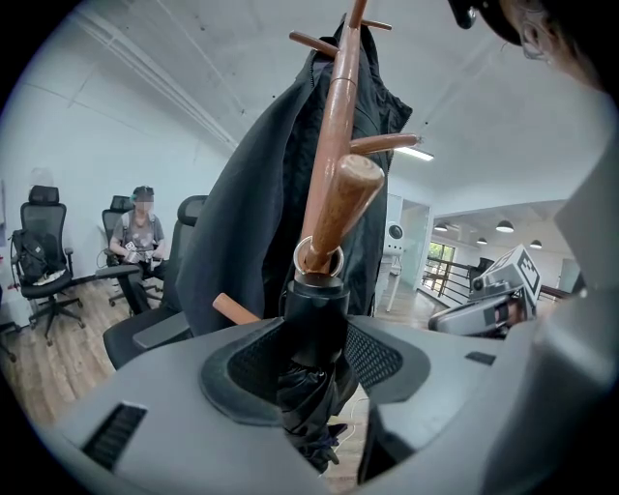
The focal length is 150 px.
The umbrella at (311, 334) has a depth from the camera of 9.4 centimeters.
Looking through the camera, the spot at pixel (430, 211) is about 327.5 centimeters away.
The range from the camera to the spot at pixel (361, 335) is 8.3 centimeters.
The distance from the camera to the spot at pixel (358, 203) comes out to 6.1 centimeters.
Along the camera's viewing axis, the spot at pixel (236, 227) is 16.2 centimeters out.
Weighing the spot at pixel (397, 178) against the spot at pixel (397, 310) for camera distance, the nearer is the spot at pixel (397, 310).
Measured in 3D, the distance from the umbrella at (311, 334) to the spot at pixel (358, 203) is 8.9 centimeters.
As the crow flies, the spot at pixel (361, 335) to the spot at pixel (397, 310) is 290.7 centimeters.
